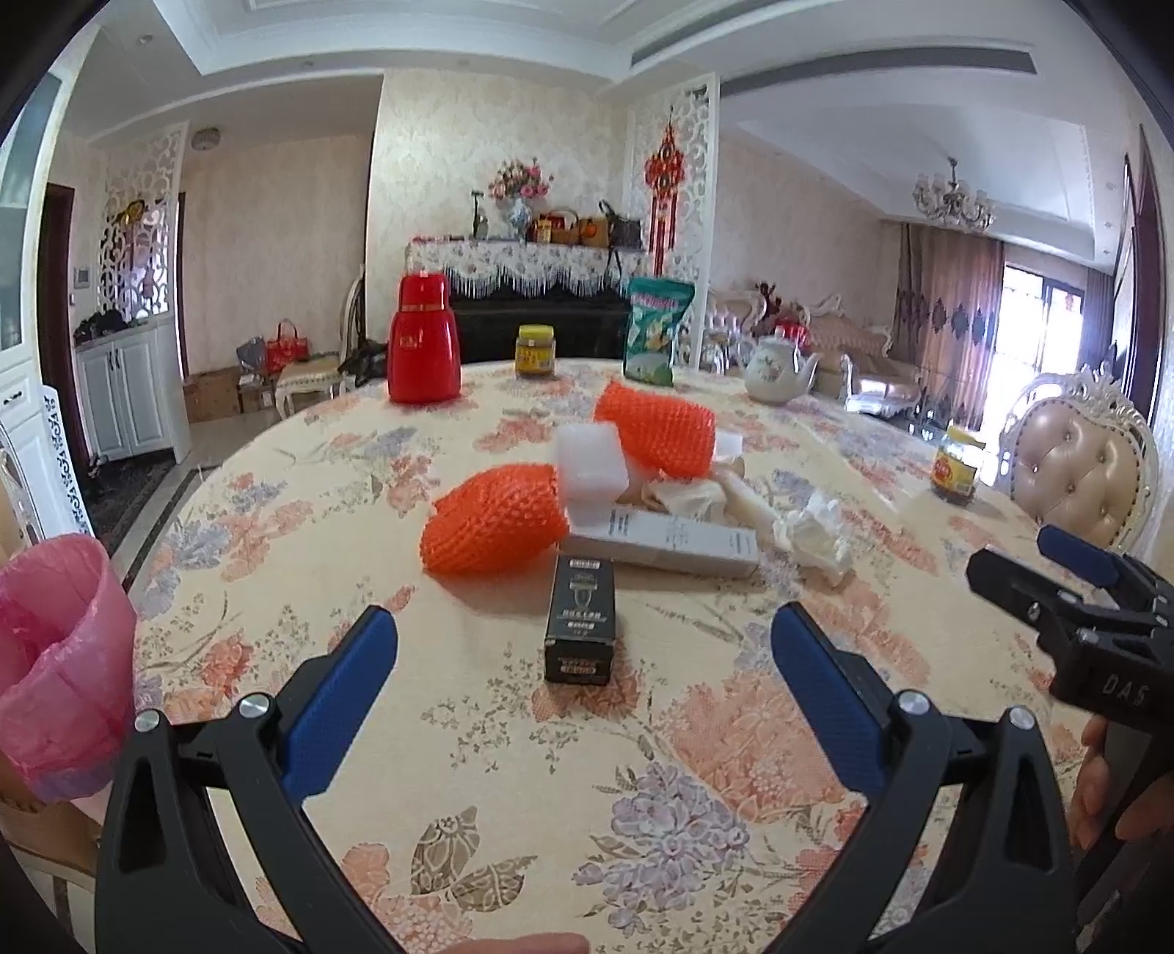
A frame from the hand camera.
When the green snack bag at (x=655, y=342) is the comparison point, does the small black box at (x=580, y=621) sit closer to the camera or farther from it?
A: farther B: closer
Answer: B
The white teapot is where the white foam block at (x=591, y=463) has to end up. Which way does it move, left or right?
A: right B: left
Answer: A
Pick farther or closer: relative to the camera, which way must the small black box at (x=580, y=621) move to reach the red thermos?
A: closer B: farther
Answer: B
To drag the white teapot across to the long white carton at (x=661, y=542), does it go up or down in the image?
A: down B: up
Answer: A
For the small black box at (x=580, y=621) to end up at the white teapot, does it shift right or left?
A: left B: right
Answer: B
In the wrist camera image, does the long white carton at (x=661, y=542) need to be moved right or left to be at the red thermos?
A: right B: left
Answer: B
